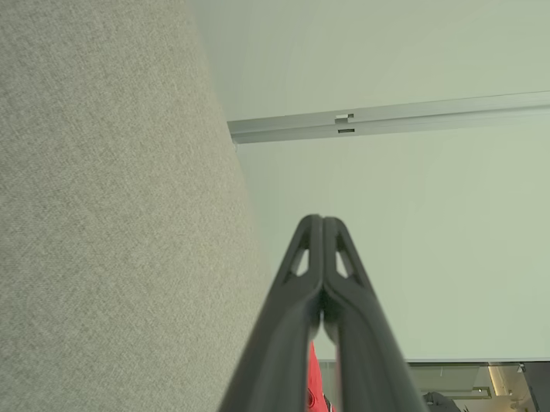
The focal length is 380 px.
From the camera's viewpoint, the closer of the point at (363, 110) and the point at (122, 43) is the point at (122, 43).
Between the point at (152, 110) and the point at (30, 366), the one closer to the camera is the point at (30, 366).
From the lens, the point at (9, 372) is about 16.1 centimeters away.
The estimated depth of the point at (476, 56) from the camera is 62.2 centimeters.
The estimated depth of the point at (127, 125) from the camera is 23.5 centimeters.
